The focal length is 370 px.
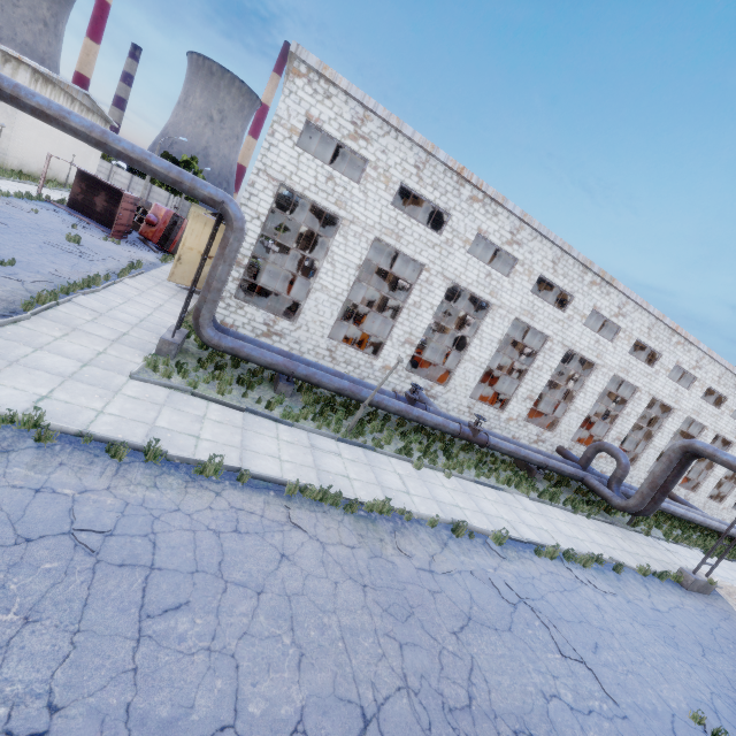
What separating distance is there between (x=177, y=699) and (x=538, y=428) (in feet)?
76.3

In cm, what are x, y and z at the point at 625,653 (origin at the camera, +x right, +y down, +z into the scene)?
(599, 666, 857)

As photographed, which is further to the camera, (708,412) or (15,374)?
(708,412)

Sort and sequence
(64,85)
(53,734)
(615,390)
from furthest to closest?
(615,390) → (64,85) → (53,734)

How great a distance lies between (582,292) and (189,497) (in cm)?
2175

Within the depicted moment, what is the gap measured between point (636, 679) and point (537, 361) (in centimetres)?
1585

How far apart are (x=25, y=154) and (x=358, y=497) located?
4027 centimetres

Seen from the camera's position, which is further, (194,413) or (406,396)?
(406,396)

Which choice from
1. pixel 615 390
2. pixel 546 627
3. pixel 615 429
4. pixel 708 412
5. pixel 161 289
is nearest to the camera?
pixel 546 627

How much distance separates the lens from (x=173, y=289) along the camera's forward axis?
1989 cm

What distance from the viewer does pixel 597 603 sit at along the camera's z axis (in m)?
10.1

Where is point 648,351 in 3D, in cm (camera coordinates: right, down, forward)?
(2620, -156, 3444)

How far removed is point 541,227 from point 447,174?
5633mm

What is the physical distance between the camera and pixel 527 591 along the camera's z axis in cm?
898

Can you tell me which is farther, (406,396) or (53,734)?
(406,396)

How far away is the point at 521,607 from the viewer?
328 inches

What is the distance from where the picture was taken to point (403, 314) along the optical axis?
18.2 metres

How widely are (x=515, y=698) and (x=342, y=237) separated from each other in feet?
50.9

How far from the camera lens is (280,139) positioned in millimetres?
14328

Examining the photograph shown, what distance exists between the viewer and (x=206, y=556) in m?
5.78

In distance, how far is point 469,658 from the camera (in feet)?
20.8

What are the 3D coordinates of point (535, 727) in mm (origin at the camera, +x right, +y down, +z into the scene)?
(2597, 5577, 5711)

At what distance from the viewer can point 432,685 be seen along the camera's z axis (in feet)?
18.2
